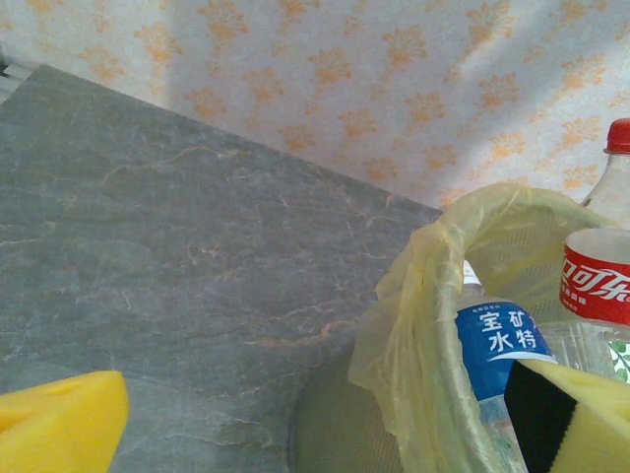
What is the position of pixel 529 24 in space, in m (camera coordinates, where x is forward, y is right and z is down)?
(0.437, 0.250, -0.243)

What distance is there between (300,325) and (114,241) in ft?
0.76

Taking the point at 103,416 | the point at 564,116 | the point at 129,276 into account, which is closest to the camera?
the point at 103,416

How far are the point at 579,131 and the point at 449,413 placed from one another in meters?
0.54

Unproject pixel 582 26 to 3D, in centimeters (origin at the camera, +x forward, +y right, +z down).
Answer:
(43.4, 30.8, -23.9)

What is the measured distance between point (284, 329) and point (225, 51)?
0.36 meters

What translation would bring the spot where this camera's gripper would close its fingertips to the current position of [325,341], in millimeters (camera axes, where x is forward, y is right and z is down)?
(369, 17, 89)

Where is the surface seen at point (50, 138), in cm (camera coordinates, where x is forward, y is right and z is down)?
(47.0, -31.8, -12.1)

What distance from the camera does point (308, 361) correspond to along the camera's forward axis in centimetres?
44.1

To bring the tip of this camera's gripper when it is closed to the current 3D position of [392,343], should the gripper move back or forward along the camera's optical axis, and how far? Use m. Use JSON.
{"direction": "forward", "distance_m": 0.110}

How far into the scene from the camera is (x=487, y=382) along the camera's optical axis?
7.25 inches

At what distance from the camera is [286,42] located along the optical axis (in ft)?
1.57

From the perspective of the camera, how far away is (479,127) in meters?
0.55

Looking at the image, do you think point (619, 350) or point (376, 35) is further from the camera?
point (376, 35)

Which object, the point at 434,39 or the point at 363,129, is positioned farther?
the point at 363,129

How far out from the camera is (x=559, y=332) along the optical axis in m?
0.22

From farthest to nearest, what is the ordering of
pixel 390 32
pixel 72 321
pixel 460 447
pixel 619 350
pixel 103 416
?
pixel 390 32
pixel 72 321
pixel 619 350
pixel 460 447
pixel 103 416

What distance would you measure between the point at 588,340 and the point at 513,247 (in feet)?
0.31

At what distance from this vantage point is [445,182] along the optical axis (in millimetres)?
637

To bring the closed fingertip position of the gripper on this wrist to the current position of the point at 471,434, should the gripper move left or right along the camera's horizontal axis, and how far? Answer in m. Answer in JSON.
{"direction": "right", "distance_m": 0.062}

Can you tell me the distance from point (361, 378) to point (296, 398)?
0.22m

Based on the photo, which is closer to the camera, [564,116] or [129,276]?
[129,276]

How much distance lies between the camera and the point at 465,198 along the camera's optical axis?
23.2 centimetres

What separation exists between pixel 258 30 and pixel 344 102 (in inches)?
5.73

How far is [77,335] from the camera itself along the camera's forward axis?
367 mm

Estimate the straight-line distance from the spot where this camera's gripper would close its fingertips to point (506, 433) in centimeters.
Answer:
12.6

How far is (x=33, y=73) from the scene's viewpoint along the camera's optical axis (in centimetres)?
51.4
